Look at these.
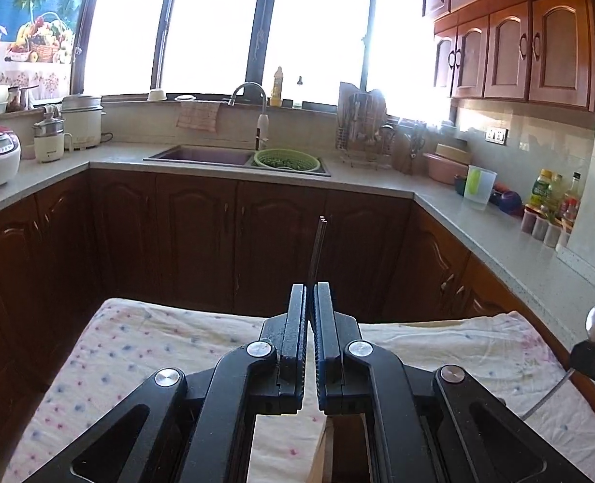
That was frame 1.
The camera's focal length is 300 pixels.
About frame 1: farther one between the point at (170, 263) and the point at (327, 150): The point at (327, 150).
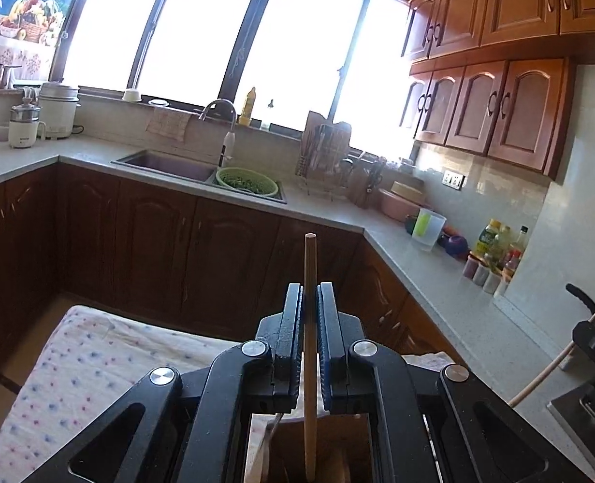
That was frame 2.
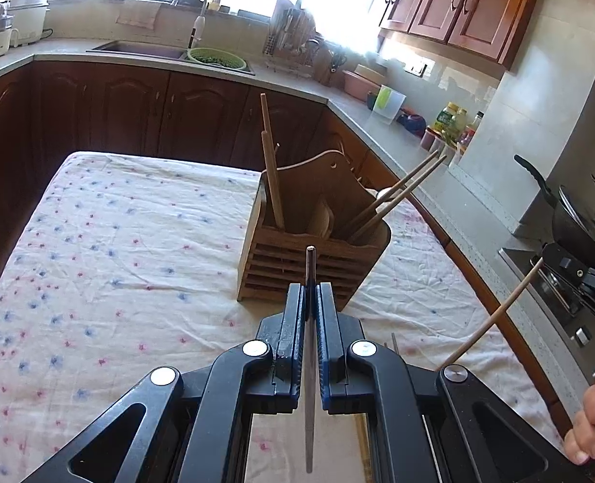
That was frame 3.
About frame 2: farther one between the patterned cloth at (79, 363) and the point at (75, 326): The point at (75, 326).
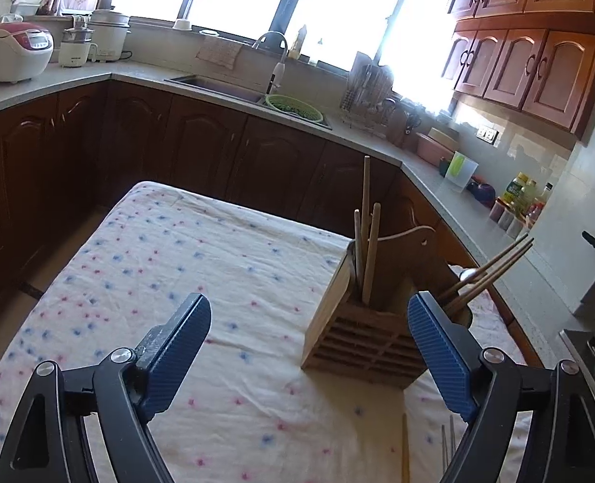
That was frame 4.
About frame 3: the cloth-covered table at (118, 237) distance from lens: 0.35m.
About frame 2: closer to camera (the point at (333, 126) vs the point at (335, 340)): The point at (335, 340).
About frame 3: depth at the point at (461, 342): 0.41m.
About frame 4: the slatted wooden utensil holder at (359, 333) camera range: 0.28m.
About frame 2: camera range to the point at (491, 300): 0.86m.
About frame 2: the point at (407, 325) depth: 0.83m.
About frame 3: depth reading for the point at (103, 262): 0.31m.
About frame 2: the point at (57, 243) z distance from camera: 1.11m.
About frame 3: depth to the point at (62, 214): 0.33m.
